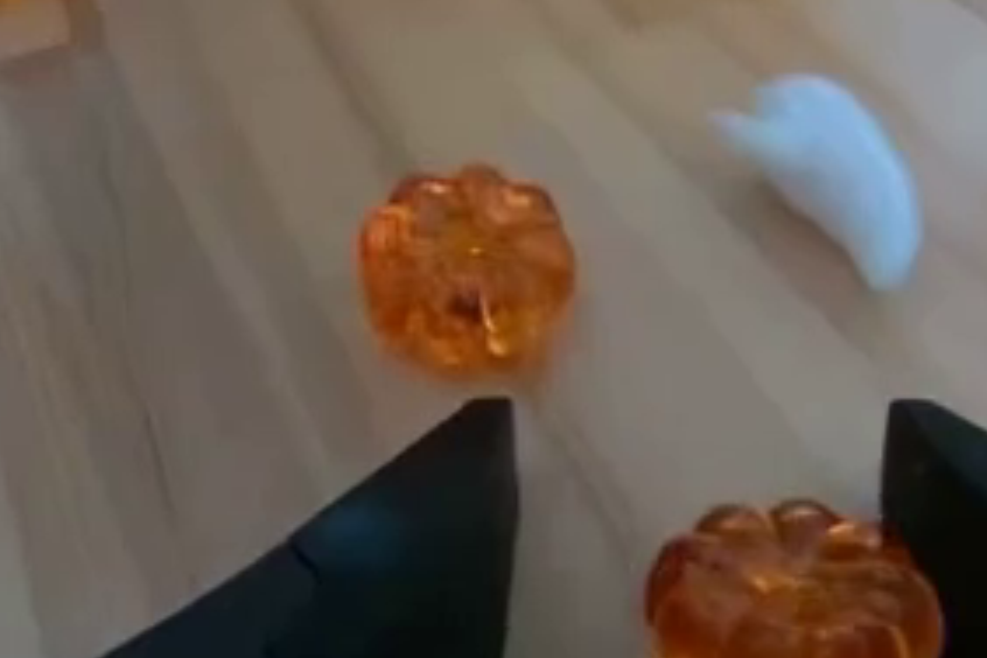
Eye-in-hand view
Which half of the photo, right or left, would you crop off to get rid of the white trinket?
Answer: right
Rotate the picture 90 degrees clockwise: which edge, top or bottom, is the white trinket now closer to?
Answer: bottom
